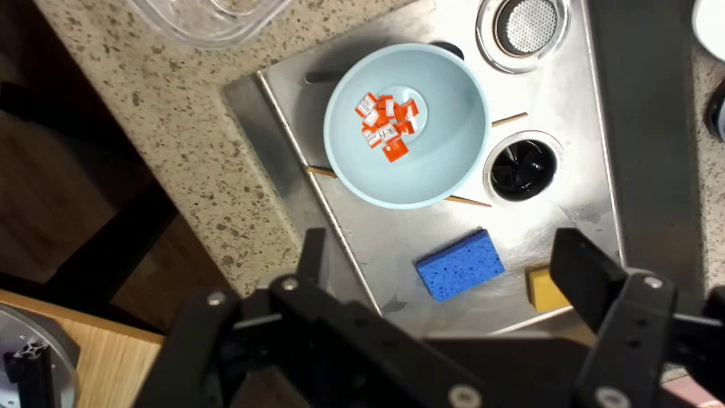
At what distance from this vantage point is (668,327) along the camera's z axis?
0.301ft

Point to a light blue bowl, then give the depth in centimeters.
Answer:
[447, 130], 50.1 centimeters

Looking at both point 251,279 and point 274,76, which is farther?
point 274,76

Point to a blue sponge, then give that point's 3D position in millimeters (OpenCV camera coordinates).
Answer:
[460, 264], at (140, 88, 611)

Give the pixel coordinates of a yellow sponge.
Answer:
[545, 290]

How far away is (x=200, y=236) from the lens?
40.2 centimetres

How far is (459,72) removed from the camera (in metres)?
0.445

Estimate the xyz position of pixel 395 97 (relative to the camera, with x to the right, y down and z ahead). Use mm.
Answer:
(36, -131, 505)

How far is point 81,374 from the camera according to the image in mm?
544

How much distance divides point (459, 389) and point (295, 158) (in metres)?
0.478

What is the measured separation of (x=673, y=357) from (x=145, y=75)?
0.373 meters

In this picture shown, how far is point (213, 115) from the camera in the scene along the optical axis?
35.3 cm

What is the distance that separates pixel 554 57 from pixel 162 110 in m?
0.438

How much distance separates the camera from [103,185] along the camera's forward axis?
1.249 meters

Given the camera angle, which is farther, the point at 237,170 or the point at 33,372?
the point at 33,372

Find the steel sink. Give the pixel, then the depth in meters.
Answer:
(391, 308), 0.650 meters

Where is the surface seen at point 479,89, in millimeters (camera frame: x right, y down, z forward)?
(119, -121, 436)

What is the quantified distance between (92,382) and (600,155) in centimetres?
74.6

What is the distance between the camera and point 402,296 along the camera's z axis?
64.2 cm

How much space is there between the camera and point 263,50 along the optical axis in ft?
1.094

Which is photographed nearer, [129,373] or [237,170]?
[237,170]
